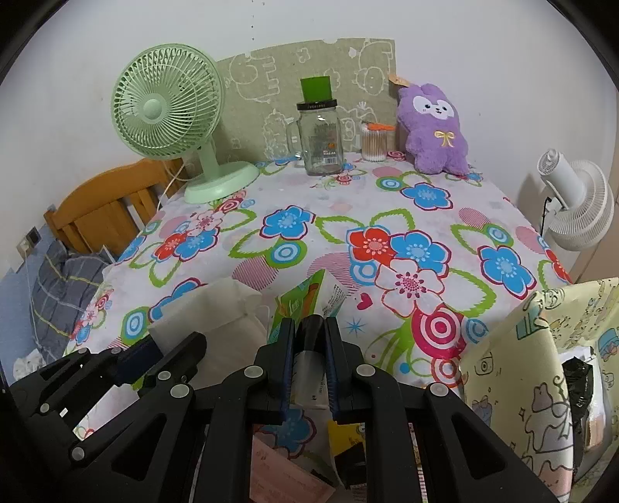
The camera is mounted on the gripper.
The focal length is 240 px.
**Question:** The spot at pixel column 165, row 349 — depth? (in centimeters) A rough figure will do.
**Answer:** Measured from the camera, the spot at pixel column 165, row 349 is 12 cm away.

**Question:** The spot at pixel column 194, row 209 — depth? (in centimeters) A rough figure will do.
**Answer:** Measured from the camera, the spot at pixel column 194, row 209 is 41 cm away.

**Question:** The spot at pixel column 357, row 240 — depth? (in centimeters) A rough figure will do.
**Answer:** Measured from the camera, the spot at pixel column 357, row 240 is 27 cm away.

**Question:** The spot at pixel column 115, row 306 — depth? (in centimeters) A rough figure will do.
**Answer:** Measured from the camera, the spot at pixel column 115, row 306 is 25 cm away.

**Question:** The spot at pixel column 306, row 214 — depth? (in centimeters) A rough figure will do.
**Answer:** Measured from the camera, the spot at pixel column 306, row 214 is 33 cm away.

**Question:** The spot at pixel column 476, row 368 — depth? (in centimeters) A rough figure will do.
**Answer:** Measured from the camera, the spot at pixel column 476, row 368 is 11 cm away.

